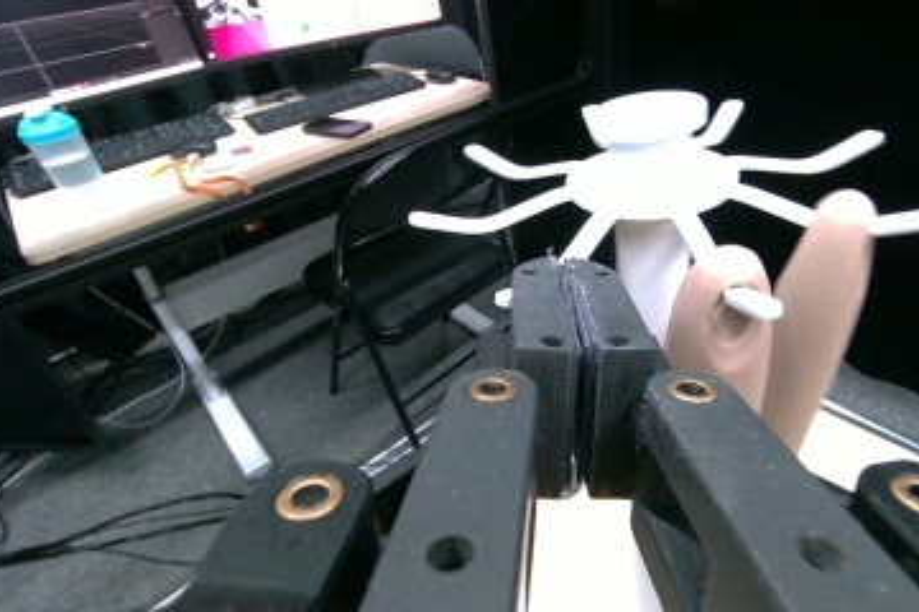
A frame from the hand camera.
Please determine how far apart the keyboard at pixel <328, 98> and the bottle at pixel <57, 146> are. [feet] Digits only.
2.0
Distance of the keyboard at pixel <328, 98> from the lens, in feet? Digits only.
4.7
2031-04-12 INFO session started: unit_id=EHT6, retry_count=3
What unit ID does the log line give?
EHT6
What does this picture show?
A dark robot gripper is in front of a white stand with curved arms and two tan, rounded objects, with a folding chair and a computer desk in the background.
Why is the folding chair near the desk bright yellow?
It isn't yellow; it's black.
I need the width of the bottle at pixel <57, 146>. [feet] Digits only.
0.3
